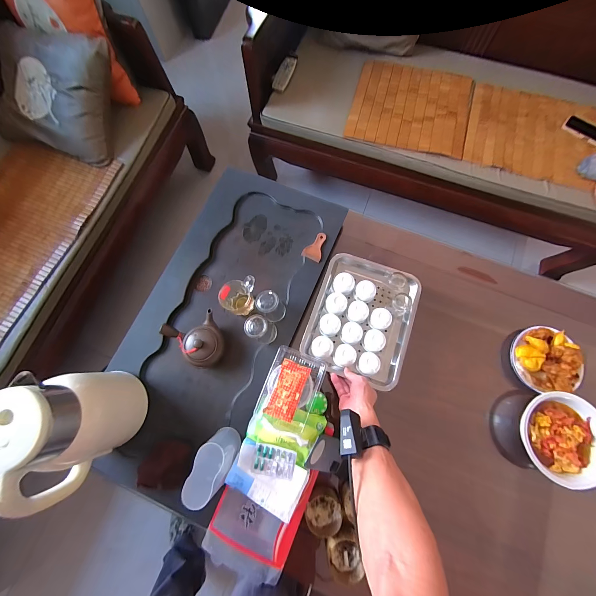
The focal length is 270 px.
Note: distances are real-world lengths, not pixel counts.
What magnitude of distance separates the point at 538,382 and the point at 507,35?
1211mm

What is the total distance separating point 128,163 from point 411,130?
1.001 metres

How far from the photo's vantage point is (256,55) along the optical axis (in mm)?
867

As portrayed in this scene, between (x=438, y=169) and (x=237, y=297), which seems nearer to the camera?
(x=237, y=297)

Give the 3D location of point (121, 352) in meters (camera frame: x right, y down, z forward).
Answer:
(-0.404, 0.124, 0.625)

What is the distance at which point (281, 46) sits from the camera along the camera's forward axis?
1046mm

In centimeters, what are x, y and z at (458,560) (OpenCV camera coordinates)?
(34.1, 55.8, 57.9)

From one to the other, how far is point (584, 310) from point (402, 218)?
0.797 m

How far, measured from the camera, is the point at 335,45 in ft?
3.396

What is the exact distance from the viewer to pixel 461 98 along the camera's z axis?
3.201ft

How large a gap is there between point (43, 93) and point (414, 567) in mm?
1436

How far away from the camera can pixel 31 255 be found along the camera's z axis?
858mm

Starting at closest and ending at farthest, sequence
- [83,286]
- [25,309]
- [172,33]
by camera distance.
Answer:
[25,309]
[83,286]
[172,33]

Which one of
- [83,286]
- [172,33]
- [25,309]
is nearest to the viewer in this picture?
[25,309]

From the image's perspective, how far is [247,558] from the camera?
0.520 metres

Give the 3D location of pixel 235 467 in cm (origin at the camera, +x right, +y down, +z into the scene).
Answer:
(-11.6, 31.5, 50.9)

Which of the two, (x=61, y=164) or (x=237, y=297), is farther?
(x=61, y=164)

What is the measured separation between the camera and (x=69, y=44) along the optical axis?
0.835 meters

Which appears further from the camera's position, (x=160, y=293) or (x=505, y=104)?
(x=505, y=104)

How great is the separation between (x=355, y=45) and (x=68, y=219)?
3.955 ft

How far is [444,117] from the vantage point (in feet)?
3.144

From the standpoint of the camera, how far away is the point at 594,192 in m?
0.851

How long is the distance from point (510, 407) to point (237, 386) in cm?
65.9
